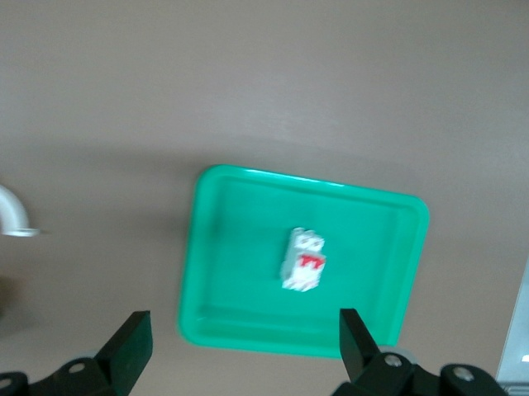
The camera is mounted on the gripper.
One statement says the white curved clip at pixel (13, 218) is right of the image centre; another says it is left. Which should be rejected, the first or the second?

The first

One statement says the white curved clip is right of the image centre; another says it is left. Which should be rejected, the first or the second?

The first

